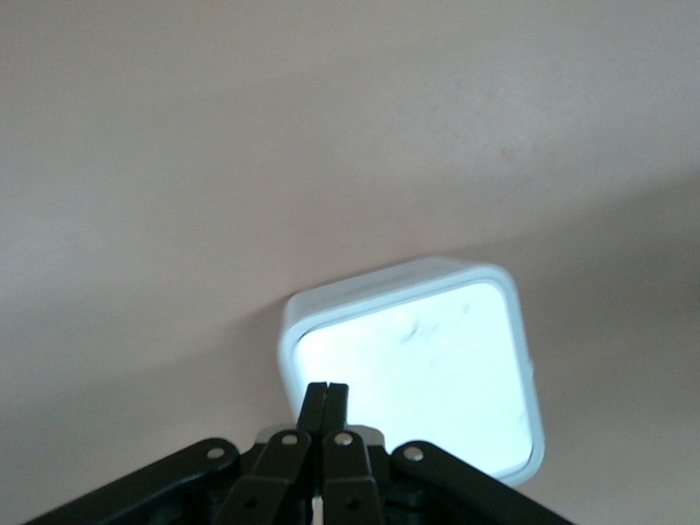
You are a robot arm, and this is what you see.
Query: Camera distance of point (x=395, y=488)? In centimeters, please.
Result: 10.9 cm
Query: How far is the bin at (x=427, y=361) from me, looking through this camera? In centimeters, please.
Result: 26.0 cm
Query: Estimate how far from the lens point (x=578, y=357) is. In centimeters, please.
Result: 40.5 cm
Query: Which is more close to camera, point (x=356, y=440) or point (x=226, y=130)?
Result: Point (x=356, y=440)
